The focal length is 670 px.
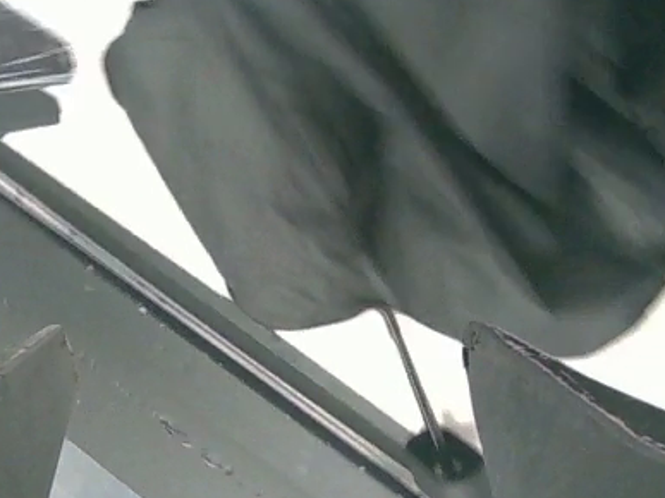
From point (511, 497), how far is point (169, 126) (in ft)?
0.779

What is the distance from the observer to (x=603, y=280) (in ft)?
0.900

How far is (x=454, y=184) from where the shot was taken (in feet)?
0.887

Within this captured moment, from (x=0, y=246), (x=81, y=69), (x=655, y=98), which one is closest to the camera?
(x=655, y=98)

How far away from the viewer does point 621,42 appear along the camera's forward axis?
25.0cm

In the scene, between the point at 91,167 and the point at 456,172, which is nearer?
the point at 456,172

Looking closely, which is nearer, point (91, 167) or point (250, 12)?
point (250, 12)

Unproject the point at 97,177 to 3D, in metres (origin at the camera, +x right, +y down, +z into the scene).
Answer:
(-0.131, -0.040, 0.362)

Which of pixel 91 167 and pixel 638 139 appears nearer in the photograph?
pixel 638 139

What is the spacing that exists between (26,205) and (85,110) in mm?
77

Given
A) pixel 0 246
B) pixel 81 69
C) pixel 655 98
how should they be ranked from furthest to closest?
pixel 0 246
pixel 81 69
pixel 655 98

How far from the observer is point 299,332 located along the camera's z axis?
35.2 cm

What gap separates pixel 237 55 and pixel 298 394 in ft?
0.610

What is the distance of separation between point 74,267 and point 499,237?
0.244m

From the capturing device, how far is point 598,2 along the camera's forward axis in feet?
0.806

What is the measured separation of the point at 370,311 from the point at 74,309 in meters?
0.181

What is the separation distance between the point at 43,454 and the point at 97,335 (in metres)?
0.277

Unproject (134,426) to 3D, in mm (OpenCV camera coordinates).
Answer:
(-124, 110, 409)

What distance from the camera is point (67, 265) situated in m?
0.384

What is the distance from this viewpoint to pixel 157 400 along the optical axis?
1.301ft

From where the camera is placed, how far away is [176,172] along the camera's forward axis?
1.058 ft

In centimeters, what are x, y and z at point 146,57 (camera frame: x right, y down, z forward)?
(-8.6, -8.8, 30.3)

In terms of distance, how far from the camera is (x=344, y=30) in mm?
268
